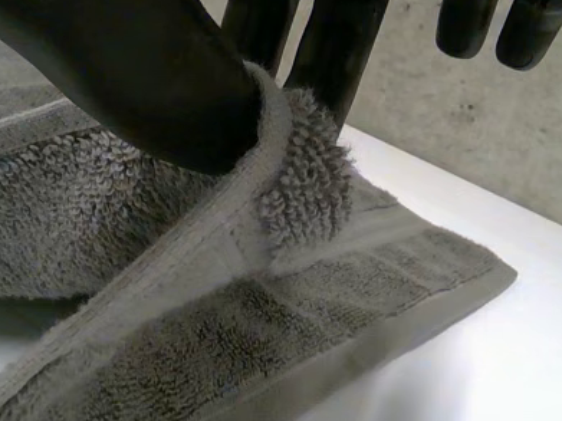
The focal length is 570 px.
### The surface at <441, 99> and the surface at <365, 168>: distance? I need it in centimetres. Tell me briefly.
Approximately 13.1 cm.

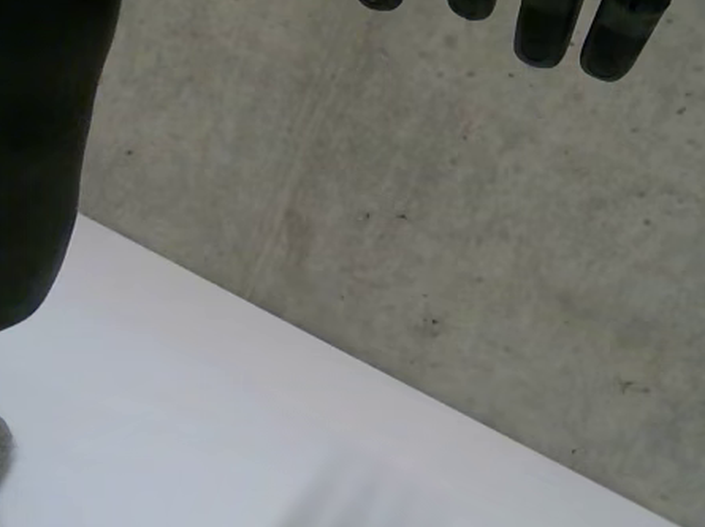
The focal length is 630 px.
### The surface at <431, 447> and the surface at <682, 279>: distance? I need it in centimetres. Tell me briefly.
Approximately 29.0 cm.

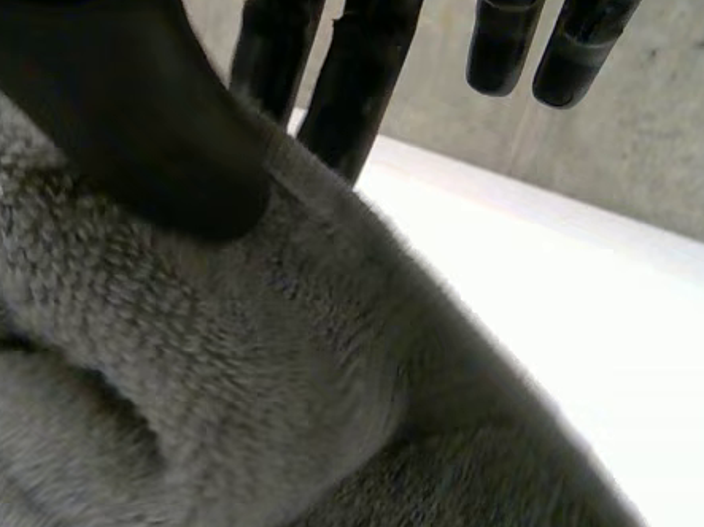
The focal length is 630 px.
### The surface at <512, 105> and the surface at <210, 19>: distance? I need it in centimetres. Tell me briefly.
Approximately 45.7 cm.

